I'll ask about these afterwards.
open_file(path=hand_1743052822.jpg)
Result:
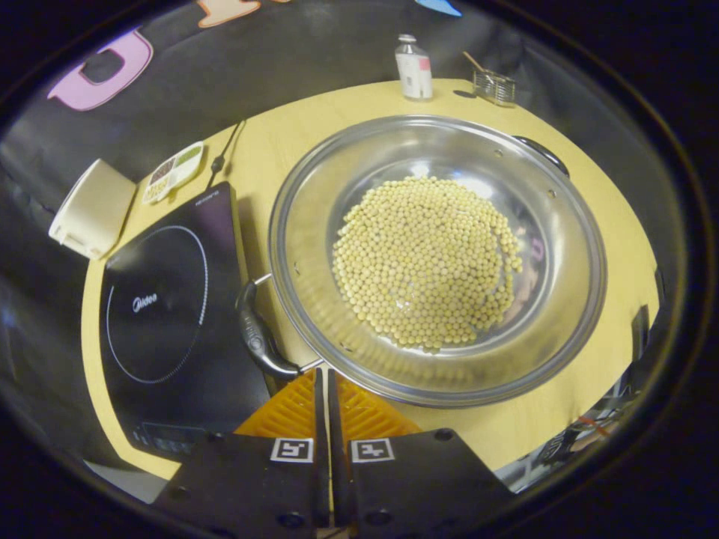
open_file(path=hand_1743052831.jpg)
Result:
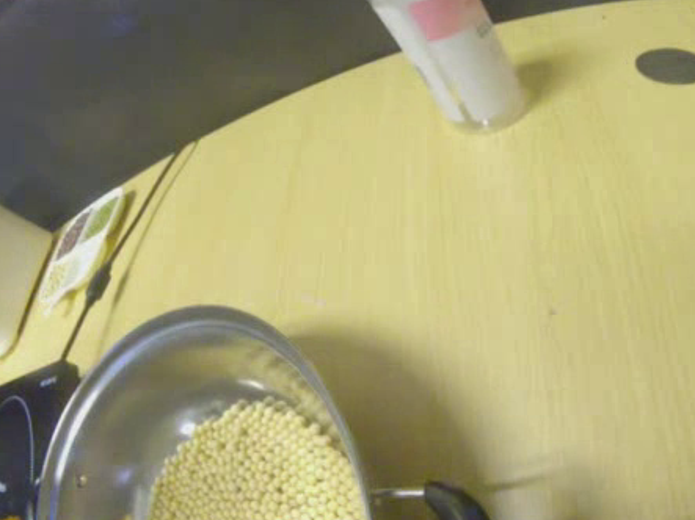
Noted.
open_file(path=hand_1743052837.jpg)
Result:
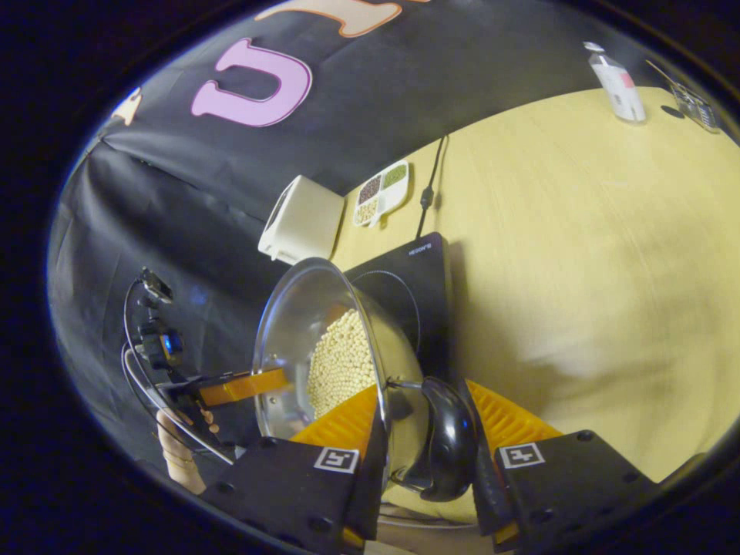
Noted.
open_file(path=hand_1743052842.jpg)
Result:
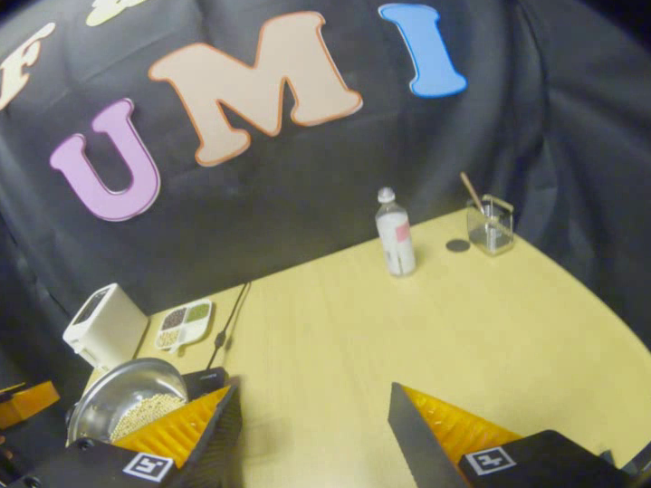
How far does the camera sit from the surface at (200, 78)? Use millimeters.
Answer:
453 millimetres, roughly.
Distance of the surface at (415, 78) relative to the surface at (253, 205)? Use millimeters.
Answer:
approx 498 millimetres
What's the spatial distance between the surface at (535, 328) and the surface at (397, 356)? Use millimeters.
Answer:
Close to 207 millimetres.
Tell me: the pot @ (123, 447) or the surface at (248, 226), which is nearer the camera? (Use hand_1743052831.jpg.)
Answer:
The nearer one is the pot @ (123, 447).
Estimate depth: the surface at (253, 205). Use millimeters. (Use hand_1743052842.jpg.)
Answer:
Close to 627 millimetres.
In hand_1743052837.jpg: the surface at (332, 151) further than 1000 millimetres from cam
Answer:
No
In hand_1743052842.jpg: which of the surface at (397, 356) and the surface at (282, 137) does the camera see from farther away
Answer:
The surface at (282, 137), it's more distant.
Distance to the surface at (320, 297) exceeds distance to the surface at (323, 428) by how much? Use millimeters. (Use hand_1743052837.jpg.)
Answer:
Close to 197 millimetres.
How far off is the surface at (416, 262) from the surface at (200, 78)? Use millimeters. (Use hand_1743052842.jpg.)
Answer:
roughly 601 millimetres
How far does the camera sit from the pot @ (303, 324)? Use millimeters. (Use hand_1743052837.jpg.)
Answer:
Estimated at 318 millimetres.
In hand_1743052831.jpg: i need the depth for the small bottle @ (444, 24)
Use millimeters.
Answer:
The depth is 279 millimetres.
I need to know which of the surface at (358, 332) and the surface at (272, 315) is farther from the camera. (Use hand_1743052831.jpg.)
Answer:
The surface at (272, 315) sits farther back.
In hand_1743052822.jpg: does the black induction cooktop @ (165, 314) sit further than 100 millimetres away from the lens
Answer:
Yes
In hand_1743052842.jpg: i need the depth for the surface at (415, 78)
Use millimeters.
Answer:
I'd say 533 millimetres.
